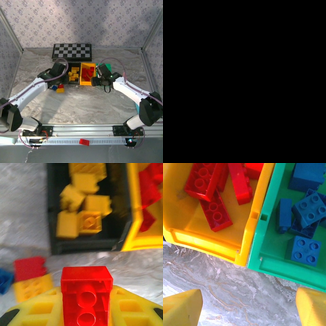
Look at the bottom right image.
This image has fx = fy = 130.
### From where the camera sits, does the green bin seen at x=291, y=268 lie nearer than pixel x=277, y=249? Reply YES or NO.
YES

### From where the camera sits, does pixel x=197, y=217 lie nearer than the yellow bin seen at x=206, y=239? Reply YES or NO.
NO

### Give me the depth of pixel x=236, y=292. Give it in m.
0.205

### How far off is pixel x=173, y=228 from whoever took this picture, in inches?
6.9

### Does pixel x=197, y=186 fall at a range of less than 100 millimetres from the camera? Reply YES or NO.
NO

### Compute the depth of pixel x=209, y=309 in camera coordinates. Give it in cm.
20.7

